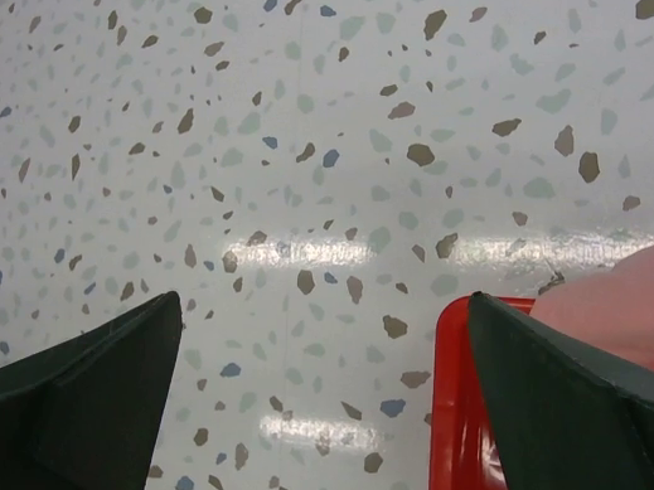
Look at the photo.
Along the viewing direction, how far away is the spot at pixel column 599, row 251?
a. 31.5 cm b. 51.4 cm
a
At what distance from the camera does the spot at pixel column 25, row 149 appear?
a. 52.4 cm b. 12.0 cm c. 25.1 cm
a
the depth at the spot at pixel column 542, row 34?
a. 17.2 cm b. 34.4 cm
b
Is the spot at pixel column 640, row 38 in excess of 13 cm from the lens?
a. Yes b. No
a
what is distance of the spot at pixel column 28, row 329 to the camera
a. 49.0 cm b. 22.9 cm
a
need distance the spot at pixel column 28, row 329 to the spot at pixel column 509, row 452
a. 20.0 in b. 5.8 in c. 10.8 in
a
